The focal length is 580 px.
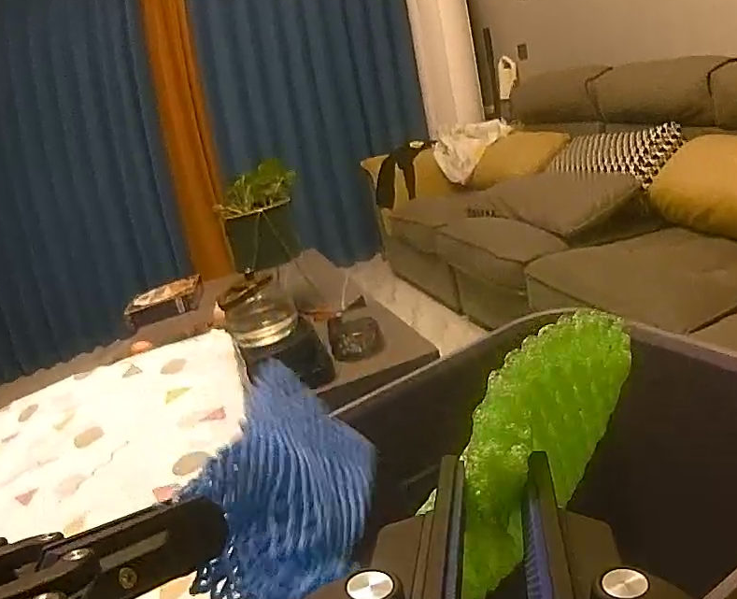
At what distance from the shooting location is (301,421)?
0.775 feet

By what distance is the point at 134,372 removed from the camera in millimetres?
628

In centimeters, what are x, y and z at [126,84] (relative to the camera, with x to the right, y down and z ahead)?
(-143.0, -121.2, 294.6)

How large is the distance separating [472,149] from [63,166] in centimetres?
227.4

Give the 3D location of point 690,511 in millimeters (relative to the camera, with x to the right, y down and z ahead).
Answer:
(169, 114, 259)

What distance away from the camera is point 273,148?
3.275 metres

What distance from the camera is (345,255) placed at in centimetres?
352.3

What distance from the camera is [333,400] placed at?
104.4 cm

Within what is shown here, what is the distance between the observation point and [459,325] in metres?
2.209

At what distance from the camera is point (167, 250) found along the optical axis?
3212 mm

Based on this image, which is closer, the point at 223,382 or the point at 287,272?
the point at 223,382

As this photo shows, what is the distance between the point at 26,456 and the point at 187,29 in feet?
10.162

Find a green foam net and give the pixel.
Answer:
(551,398)

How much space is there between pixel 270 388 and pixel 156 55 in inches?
129.92

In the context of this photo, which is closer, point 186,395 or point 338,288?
point 186,395

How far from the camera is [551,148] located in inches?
88.78

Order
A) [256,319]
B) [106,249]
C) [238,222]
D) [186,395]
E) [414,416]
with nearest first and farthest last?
[414,416], [186,395], [256,319], [238,222], [106,249]

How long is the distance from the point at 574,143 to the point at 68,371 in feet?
9.227
